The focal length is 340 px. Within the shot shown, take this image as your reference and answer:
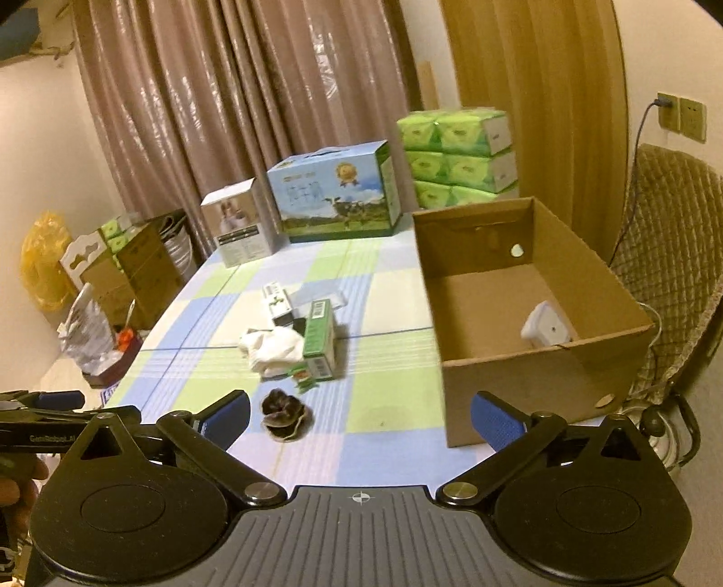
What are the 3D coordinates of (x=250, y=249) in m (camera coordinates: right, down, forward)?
(-0.276, -0.157, 0.803)

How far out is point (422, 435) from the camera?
1.168 ft

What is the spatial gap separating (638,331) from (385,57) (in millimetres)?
1534

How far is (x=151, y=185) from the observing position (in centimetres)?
164.3

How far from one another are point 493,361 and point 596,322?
209 millimetres

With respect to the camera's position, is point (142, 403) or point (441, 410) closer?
point (441, 410)

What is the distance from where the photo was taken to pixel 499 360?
0.825 ft

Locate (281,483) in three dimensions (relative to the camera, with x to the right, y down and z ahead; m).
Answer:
(-0.089, 0.191, 0.338)

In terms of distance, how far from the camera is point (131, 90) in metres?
1.25

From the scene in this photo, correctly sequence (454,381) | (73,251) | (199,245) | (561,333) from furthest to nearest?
(199,245) → (73,251) → (561,333) → (454,381)

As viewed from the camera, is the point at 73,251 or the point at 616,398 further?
the point at 73,251

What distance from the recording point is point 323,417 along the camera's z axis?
406 millimetres

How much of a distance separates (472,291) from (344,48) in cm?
137.7

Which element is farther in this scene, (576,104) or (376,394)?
(576,104)

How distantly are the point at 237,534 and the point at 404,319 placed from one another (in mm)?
488

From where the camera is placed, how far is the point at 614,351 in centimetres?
24.0

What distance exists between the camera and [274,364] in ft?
1.54

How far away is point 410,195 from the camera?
86.9 cm

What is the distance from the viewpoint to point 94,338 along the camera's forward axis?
3.432ft

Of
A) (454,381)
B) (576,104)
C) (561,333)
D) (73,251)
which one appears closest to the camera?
(454,381)

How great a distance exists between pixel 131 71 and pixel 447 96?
5.579 feet

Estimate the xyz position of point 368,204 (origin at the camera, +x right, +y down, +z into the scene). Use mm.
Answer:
(18, -238, 721)

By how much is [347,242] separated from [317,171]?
0.592 feet
